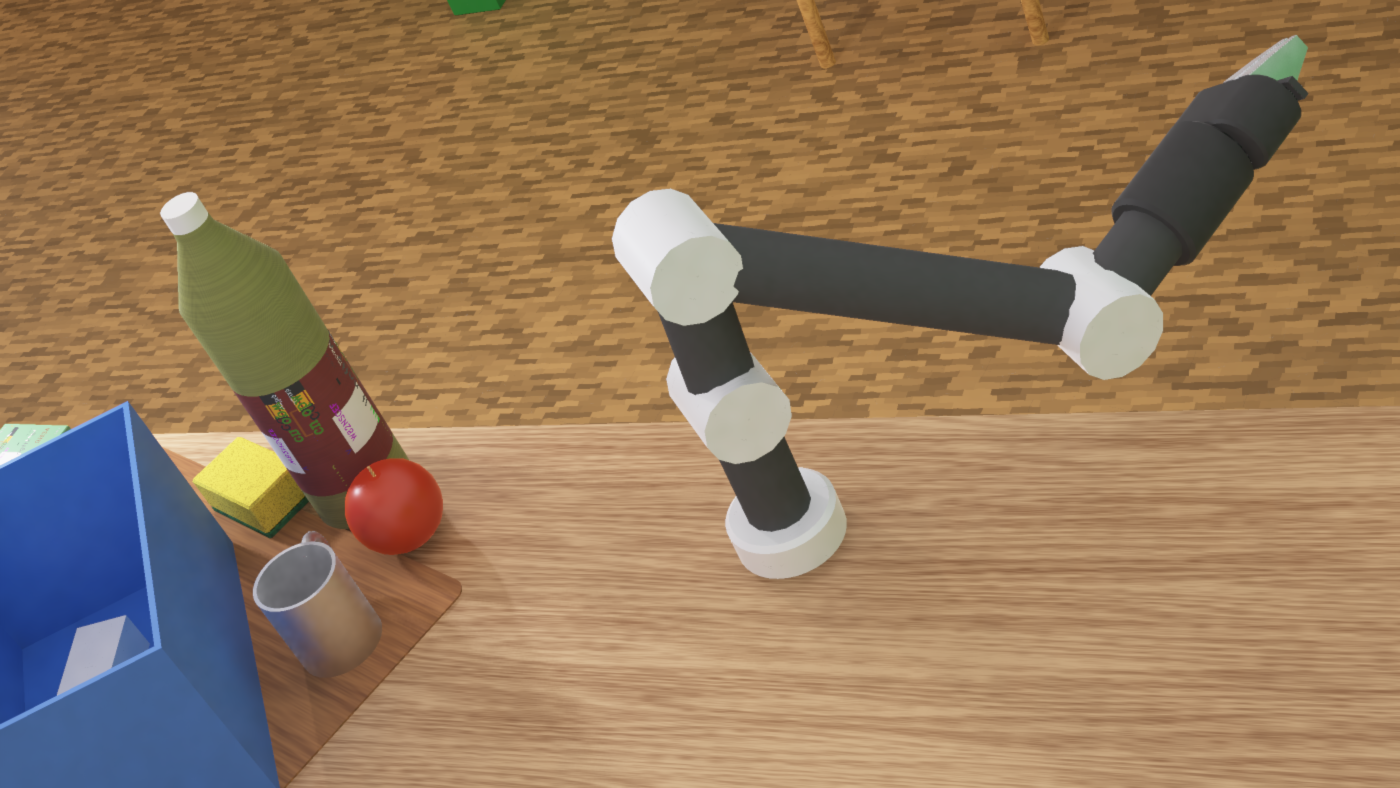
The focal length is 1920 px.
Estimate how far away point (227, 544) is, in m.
1.601
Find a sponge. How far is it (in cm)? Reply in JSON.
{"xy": [251, 487], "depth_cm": 160.2}
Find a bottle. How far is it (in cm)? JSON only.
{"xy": [277, 357], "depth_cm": 146.5}
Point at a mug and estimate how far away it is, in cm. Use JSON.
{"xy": [324, 618], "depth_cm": 142.3}
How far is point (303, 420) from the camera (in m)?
1.503
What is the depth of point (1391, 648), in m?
1.160
